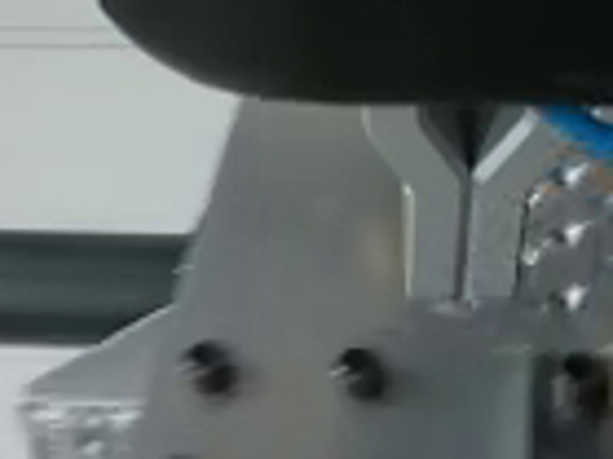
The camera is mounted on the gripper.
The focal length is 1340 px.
Input: From the camera, how far is the spot at pixel 183,121? I need it in cm.
Output: Roughly 149.5 cm.
Input: What's the distance to the spot at pixel 593,191 from the camera position? I need it in cm.
Output: Roughly 30.0 cm.
Input: Depth reading at the spot at pixel 280,364? I need it in cm.
Output: Roughly 26.7 cm.
Input: In terms of depth, which comes first from the camera: the spot at pixel 6,161 or the spot at pixel 266,368?
Output: The spot at pixel 266,368.
Input: What's the z-distance of the spot at pixel 302,297 from the camera? I need it in cm.
Output: Roughly 28.2 cm.
Input: Is the spot at pixel 606,372 in excess of 10 cm from the lens? True or false?
Output: True.
